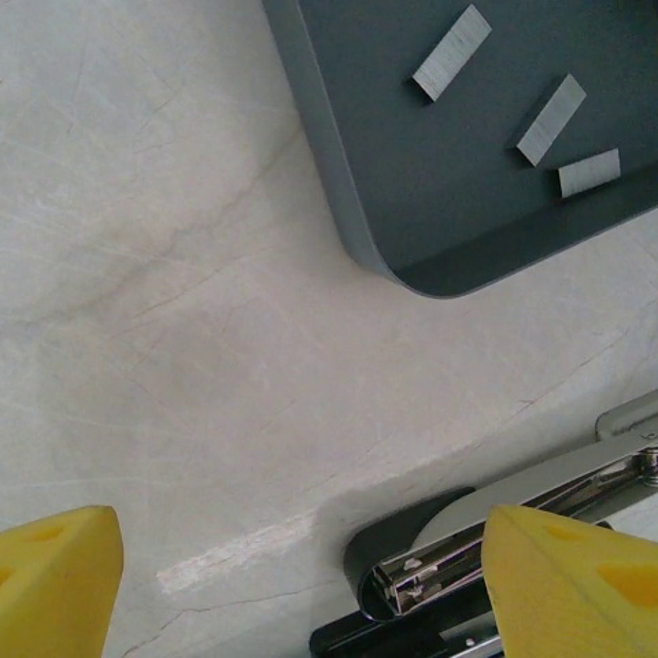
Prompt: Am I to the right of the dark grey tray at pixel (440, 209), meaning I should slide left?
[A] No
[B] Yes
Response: A

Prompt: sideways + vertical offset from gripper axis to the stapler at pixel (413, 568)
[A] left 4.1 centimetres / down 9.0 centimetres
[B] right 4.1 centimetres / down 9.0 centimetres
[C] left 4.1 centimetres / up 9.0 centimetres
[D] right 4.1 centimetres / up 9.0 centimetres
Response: B

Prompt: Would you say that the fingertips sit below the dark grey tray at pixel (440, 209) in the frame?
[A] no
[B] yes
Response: B

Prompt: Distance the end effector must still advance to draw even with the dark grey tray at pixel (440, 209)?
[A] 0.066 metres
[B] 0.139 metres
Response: B

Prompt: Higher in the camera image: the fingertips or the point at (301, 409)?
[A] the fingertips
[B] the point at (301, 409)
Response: B

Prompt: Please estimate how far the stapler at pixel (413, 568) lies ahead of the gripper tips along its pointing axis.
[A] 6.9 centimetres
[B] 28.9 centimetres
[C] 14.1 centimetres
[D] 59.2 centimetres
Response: A

